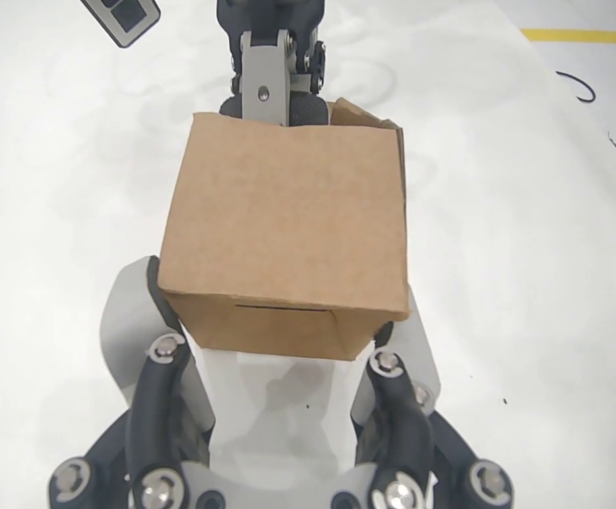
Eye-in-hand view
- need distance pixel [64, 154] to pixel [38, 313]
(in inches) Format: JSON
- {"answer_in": 5.0}
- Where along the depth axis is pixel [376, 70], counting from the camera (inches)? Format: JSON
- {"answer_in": 11.6}
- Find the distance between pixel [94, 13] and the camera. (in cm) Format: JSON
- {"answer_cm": 15.9}
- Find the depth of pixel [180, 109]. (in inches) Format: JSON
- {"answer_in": 10.0}
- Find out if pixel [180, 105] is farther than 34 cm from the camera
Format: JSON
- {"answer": false}
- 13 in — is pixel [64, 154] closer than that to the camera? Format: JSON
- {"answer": true}
